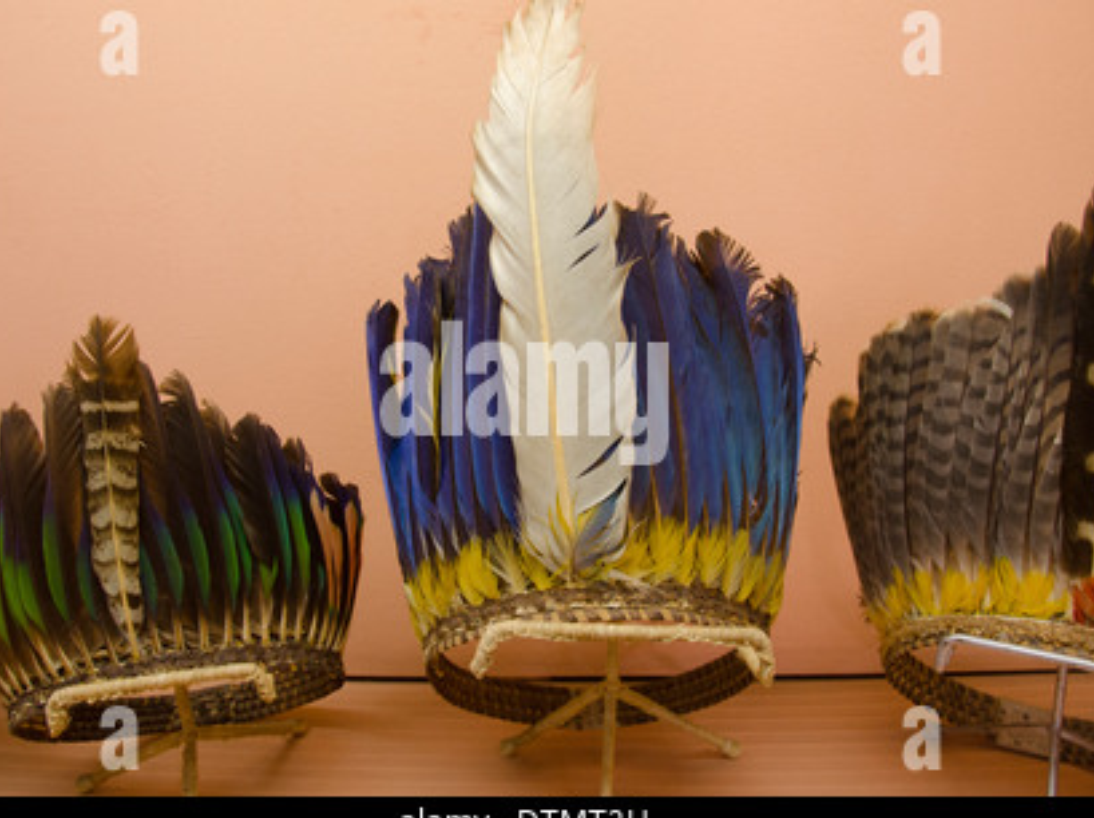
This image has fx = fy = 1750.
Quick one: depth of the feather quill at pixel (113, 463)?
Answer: It's about 87.3 centimeters away.
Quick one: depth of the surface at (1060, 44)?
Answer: It's about 107.0 centimeters away.
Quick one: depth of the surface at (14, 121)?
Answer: It's about 106.2 centimeters away.
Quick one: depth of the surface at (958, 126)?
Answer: It's about 108.1 centimeters away.
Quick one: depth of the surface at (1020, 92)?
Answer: It's about 107.7 centimeters away.
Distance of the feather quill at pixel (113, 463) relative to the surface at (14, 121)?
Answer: Roughly 29.7 centimeters.
